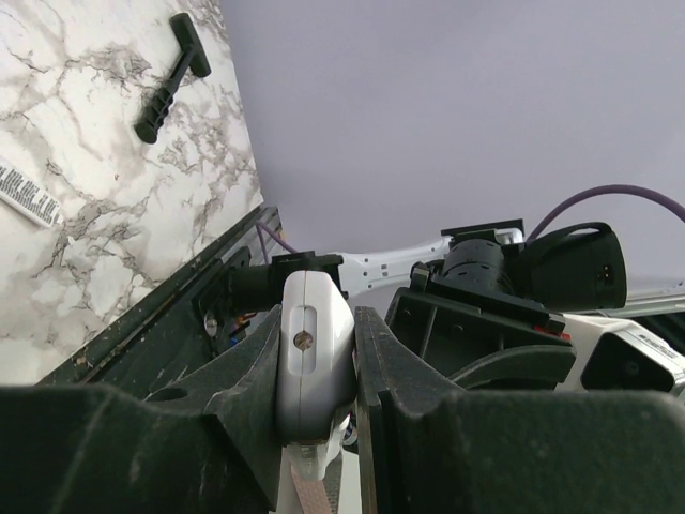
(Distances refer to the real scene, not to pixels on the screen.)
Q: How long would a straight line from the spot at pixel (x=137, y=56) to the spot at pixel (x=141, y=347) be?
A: Around 28.7 cm, point to point.
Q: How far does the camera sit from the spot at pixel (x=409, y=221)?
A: About 81.3 cm.
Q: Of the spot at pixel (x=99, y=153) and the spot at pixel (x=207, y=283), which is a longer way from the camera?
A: Looks like the spot at pixel (x=207, y=283).
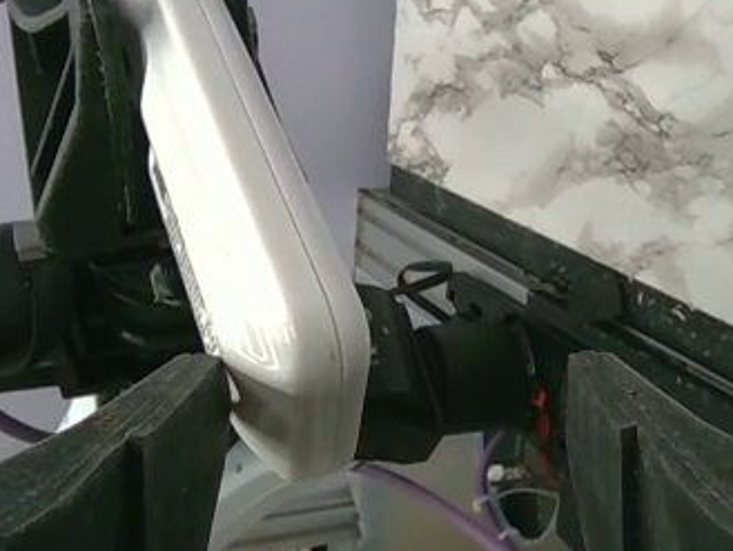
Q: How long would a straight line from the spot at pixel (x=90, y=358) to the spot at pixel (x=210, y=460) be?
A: Around 22.7 cm, point to point.
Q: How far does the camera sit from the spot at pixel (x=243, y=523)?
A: About 50.5 cm.
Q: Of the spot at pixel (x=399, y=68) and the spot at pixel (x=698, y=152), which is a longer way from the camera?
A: Looks like the spot at pixel (x=399, y=68).
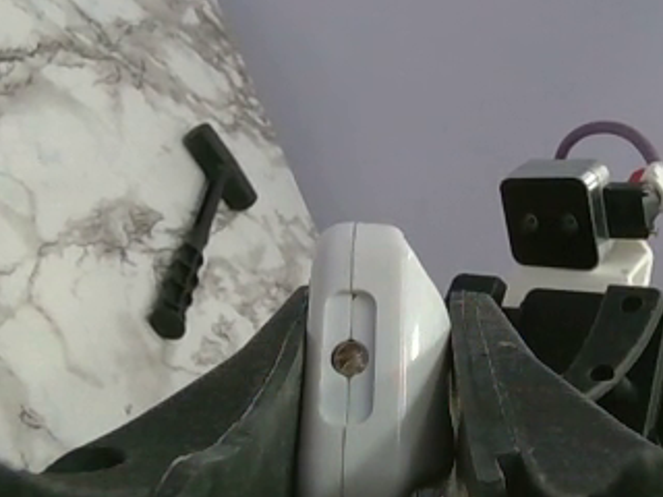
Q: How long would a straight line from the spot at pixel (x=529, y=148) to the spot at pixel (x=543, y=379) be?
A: Around 72.3 cm, point to point.
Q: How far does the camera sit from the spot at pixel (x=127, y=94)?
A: About 57.1 cm.
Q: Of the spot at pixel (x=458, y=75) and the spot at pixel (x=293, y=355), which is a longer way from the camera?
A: Looks like the spot at pixel (x=458, y=75).
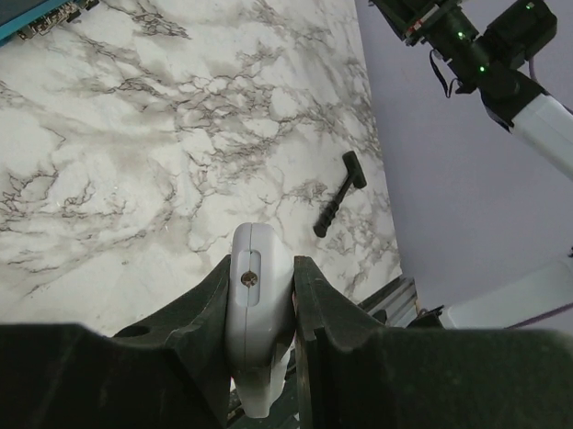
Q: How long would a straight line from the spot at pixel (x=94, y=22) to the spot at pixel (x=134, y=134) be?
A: Around 9.6 cm, point to point.
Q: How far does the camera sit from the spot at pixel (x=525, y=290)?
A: About 47.1 cm.
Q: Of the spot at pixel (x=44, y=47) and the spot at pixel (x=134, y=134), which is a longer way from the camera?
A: Looks like the spot at pixel (x=134, y=134).
